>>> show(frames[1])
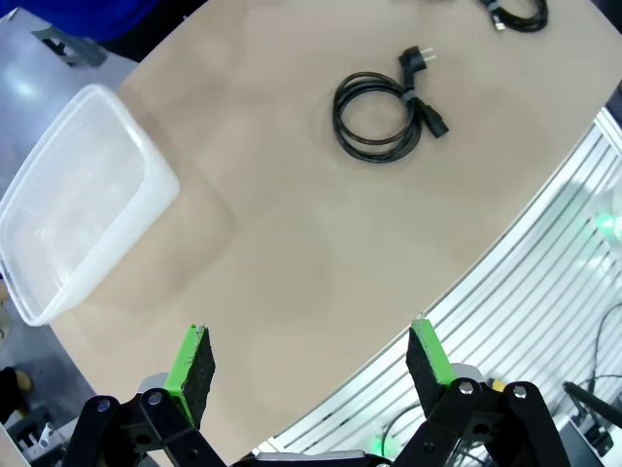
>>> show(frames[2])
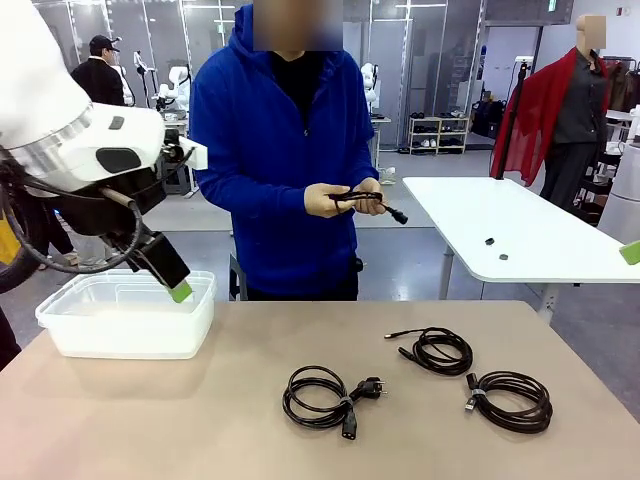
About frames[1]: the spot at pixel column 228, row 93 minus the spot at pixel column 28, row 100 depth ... -1.102 meters
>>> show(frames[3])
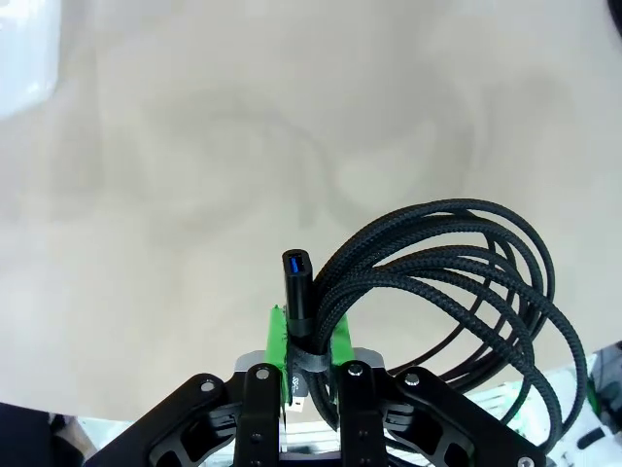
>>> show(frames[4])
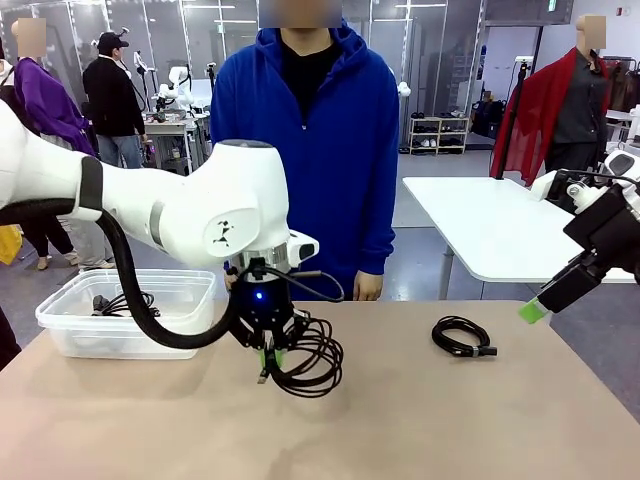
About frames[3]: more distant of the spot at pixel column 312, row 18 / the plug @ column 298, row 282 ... The spot at pixel column 312, row 18
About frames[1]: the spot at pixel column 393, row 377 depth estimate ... 0.598 meters
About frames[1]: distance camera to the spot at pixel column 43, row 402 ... 1.525 meters
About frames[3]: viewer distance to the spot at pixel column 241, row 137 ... 0.249 meters
